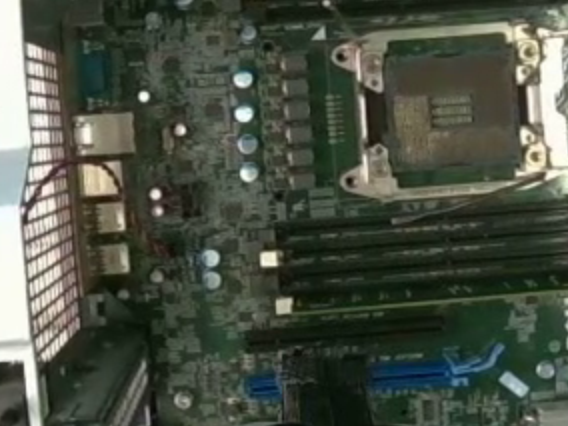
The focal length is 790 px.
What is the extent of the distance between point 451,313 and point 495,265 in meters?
0.029

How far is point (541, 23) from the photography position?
344 millimetres

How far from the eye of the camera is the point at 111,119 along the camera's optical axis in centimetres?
31.8

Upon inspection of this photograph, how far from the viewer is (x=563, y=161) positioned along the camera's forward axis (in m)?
0.340

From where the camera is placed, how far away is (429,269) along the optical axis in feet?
1.163

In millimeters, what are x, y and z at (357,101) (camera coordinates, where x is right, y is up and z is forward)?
(32, 50, 346)

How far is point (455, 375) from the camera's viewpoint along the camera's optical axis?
1.173ft

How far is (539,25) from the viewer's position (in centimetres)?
34.4

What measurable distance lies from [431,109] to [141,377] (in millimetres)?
170

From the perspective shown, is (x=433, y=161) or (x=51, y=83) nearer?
(x=51, y=83)

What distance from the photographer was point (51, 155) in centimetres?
29.1

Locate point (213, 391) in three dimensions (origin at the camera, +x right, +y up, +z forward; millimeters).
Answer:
(-32, -80, 362)

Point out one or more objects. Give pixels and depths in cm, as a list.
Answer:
- motherboard (483, 259): 35.5 cm

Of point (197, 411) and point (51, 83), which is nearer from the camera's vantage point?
point (51, 83)

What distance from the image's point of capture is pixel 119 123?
0.318m

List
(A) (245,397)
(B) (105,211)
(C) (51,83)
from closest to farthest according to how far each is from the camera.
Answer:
(C) (51,83) → (B) (105,211) → (A) (245,397)

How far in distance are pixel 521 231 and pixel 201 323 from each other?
0.149 m

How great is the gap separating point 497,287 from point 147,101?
0.572 feet
